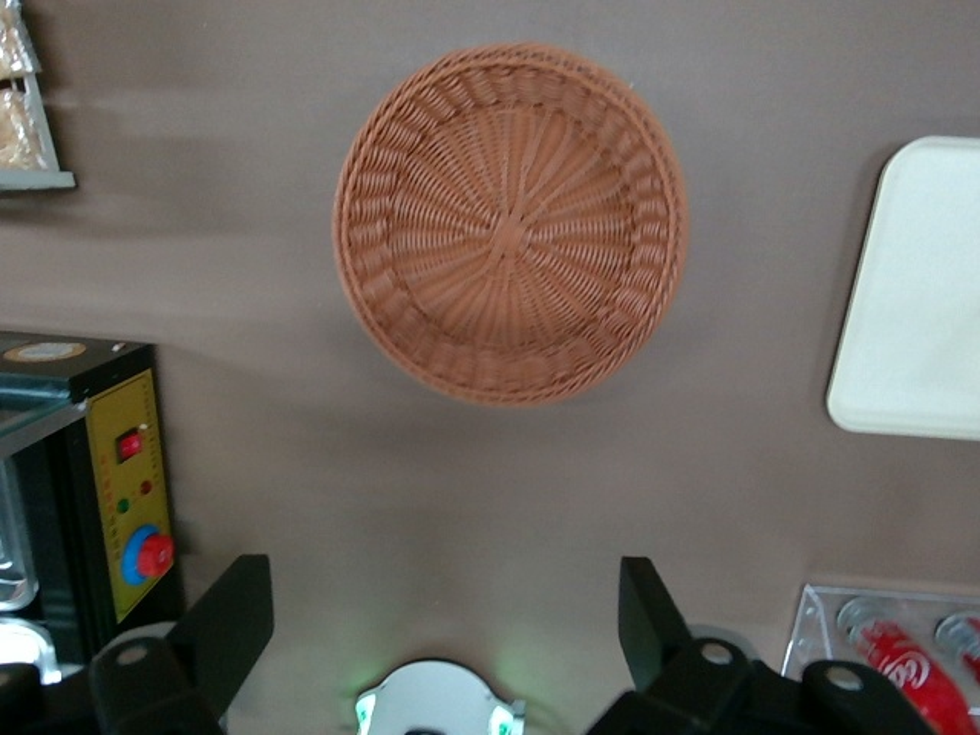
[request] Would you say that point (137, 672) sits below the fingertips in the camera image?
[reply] yes
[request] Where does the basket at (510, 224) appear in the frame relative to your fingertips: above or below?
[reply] above
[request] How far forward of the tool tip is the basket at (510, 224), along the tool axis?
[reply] 0.398m
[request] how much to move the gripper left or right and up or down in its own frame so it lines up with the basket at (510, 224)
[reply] right by 0.029m / up by 0.124m
